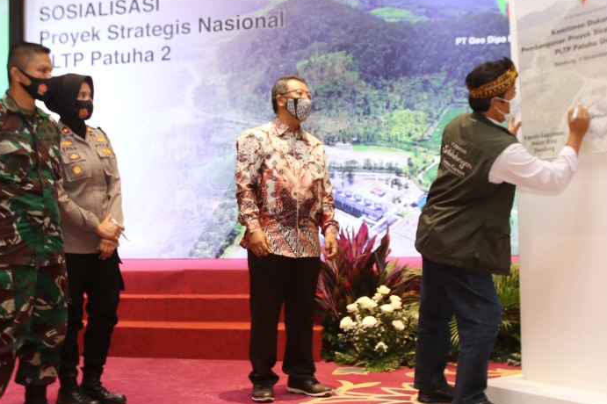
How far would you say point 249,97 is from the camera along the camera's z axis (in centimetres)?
698

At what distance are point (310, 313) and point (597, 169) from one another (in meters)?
1.41

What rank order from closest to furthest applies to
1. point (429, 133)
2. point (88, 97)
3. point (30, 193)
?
1. point (30, 193)
2. point (88, 97)
3. point (429, 133)

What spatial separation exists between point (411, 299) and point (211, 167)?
9.40ft

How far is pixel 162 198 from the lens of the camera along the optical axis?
7048 millimetres

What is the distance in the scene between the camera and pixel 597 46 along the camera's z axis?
300cm

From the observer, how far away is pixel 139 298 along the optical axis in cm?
541

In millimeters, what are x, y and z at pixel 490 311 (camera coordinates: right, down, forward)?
(734, 429, 3020)

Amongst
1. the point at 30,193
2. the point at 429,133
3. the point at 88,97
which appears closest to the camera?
the point at 30,193

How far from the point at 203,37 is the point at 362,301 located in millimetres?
3522

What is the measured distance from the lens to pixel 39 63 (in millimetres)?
2958

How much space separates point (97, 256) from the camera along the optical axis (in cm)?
338

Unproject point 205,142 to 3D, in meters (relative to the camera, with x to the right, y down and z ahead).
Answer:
(-0.90, -0.55, 7.03)

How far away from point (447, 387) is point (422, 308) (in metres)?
0.37

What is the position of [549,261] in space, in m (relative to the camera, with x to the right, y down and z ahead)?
(1.04, 0.25, 3.25)

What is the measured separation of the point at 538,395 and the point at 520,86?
4.29 feet

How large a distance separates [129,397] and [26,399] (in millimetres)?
671

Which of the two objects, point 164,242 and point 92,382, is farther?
point 164,242

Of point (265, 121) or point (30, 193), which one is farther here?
point (265, 121)

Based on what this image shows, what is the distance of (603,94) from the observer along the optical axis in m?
2.98

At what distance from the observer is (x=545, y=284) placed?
10.7 ft

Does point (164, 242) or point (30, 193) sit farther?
point (164, 242)

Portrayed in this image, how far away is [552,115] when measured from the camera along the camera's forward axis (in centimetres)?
320
